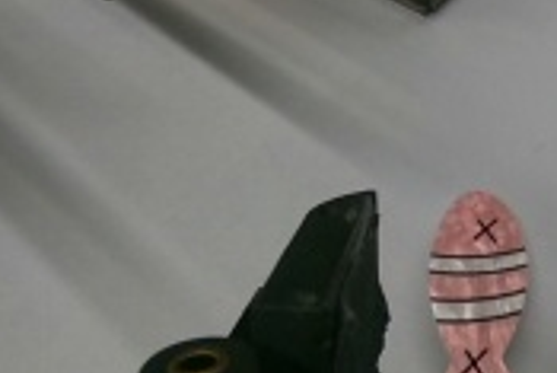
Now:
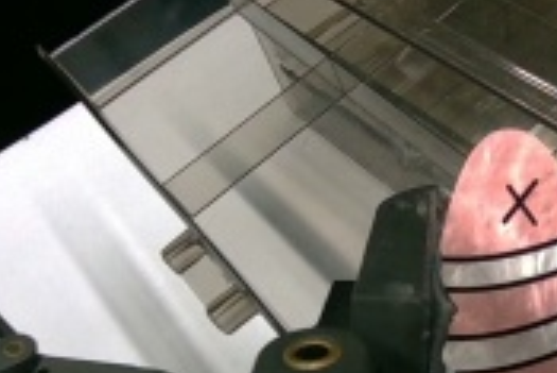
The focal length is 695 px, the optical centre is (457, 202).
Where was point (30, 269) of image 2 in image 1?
out of view
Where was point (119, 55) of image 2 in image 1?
out of view
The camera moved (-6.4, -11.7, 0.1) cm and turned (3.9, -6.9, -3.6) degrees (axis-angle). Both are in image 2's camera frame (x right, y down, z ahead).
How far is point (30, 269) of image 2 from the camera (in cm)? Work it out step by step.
Same point in image 1: out of view, so can't triangulate
Estimated depth ≈ 29.9 cm
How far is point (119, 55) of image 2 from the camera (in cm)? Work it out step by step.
Same point in image 1: out of view, so can't triangulate
Estimated depth ≈ 24.5 cm
